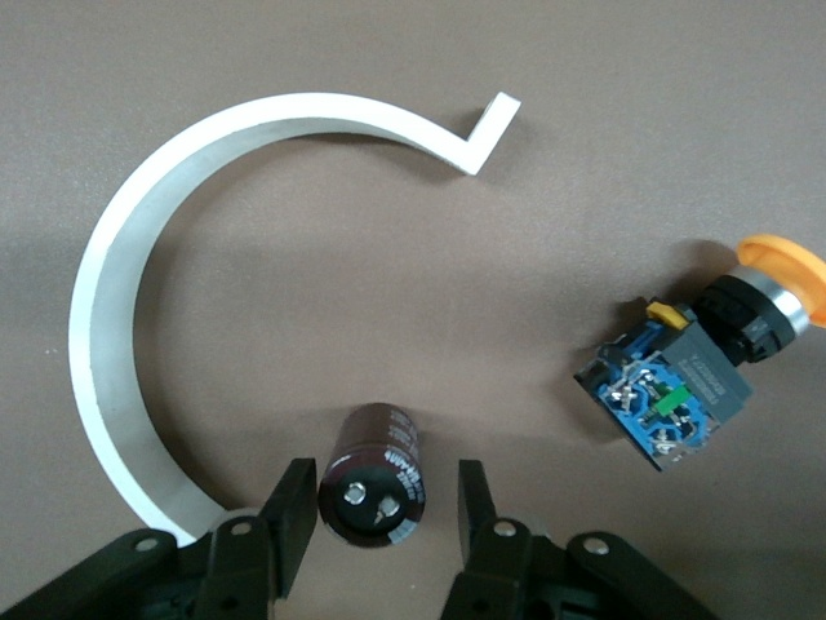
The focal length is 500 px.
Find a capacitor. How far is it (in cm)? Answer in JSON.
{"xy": [371, 474], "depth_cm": 13.4}
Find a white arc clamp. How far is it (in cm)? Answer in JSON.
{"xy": [109, 296], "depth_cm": 15.7}
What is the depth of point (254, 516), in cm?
12.3
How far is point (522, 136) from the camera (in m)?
0.170
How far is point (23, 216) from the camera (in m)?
0.170
